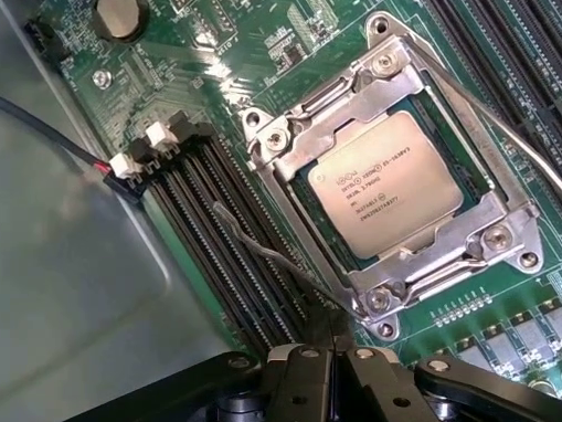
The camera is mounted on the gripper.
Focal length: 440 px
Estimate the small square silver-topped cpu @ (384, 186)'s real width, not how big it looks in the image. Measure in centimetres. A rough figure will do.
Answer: Just about 4 centimetres.
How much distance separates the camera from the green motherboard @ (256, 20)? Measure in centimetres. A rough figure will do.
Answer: It's about 16 centimetres away.
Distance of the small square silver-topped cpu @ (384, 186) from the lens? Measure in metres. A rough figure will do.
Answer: It's roughly 0.15 metres from the lens.
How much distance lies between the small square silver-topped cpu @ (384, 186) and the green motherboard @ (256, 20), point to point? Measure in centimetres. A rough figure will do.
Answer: Best guess: 8 centimetres.
